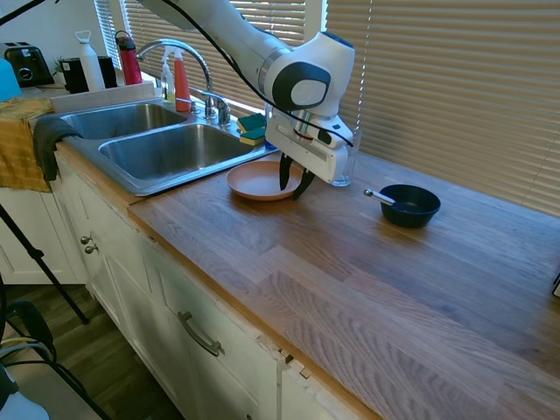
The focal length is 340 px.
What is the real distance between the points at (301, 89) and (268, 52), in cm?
8.7
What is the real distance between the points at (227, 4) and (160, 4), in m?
0.172
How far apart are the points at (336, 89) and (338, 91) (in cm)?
0.6
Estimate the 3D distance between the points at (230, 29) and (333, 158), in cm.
28.4
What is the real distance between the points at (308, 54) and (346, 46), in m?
0.071
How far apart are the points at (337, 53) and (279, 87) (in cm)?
11.7
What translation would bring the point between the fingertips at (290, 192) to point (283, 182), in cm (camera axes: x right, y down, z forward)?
-1.6, -2.4, -0.8
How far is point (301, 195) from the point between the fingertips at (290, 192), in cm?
3.5
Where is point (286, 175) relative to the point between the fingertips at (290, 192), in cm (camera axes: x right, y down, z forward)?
-1.1, -3.9, -1.8
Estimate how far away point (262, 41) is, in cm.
58.8
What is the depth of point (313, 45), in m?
0.562
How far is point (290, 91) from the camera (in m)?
0.547
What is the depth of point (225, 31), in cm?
55.0
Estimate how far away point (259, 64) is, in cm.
57.2
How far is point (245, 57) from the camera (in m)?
0.598
